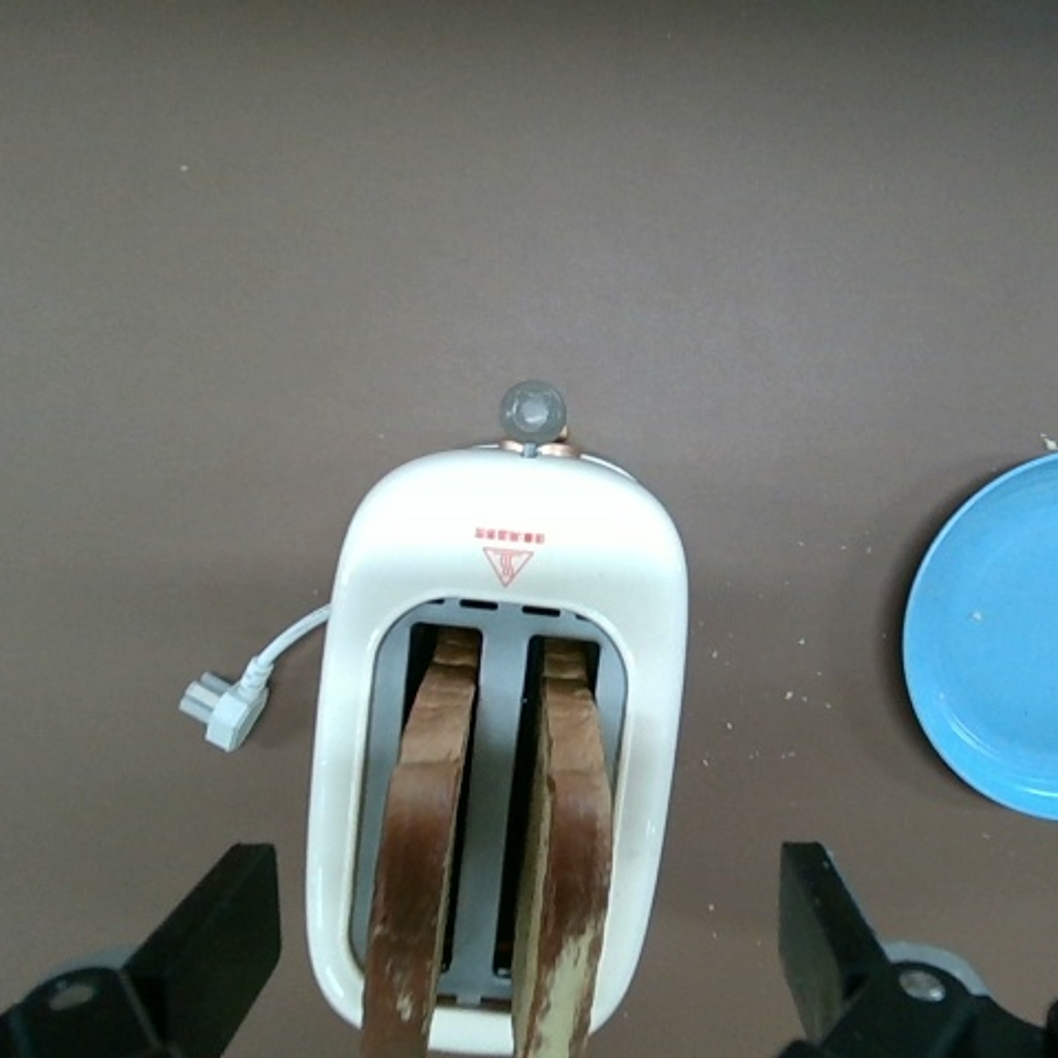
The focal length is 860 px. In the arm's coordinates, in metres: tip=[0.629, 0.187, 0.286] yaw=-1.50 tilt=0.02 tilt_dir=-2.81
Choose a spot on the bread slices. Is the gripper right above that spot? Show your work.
Bread slices: at (569, 856)
Going straight down, the gripper lands at: (554, 669)
Gap right in the picture ≈ 0.006 m
Gap up in the picture ≈ -0.024 m
Picture right, in the arm's axes = (cos(yaw), sin(yaw)) = (cos(-1.50), sin(-1.50)) = (0.071, -0.997)
Picture up, in the arm's axes = (-sin(yaw), cos(yaw)) = (0.997, 0.071)
Move = gap right × picture right + gap up × picture up = 0.006 × (0.071, -0.997) + (-0.024) × (0.997, 0.071) = (-0.024, -0.008) m
Goal = tip + move = (0.629, 0.187) + (-0.024, -0.008) = (0.605, 0.179) m
Length of the move = √((-0.024)² + (-0.008)²) = 0.025 m
Lined up (within 0.02 m)? 0.025 ≥ 0.02, so no
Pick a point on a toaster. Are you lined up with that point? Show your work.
Toaster: at (501, 728)
Going straight down, the gripper lands at: (554, 669)
Gap right in the picture ≈ -0.018 m
Gap up in the picture ≈ -0.019 m
Picture right, in the arm's axes = (cos(yaw), sin(yaw)) = (cos(-1.50), sin(-1.50)) = (0.071, -0.997)
Picture up, in the arm's axes = (-sin(yaw), cos(yaw)) = (0.997, 0.071)
Move = gap right × picture right + gap up × picture up = -0.018 × (0.071, -0.997) + (-0.019) × (0.997, 0.071) = (-0.020, 0.017) m
Goal = tip + move = (0.629, 0.187) + (-0.020, 0.017) = (0.609, 0.204) m
Length of the move = √((-0.020)² + 0.017²) = 0.026 m
Lined up (within 0.02 m)? 0.026 ≥ 0.02, so no
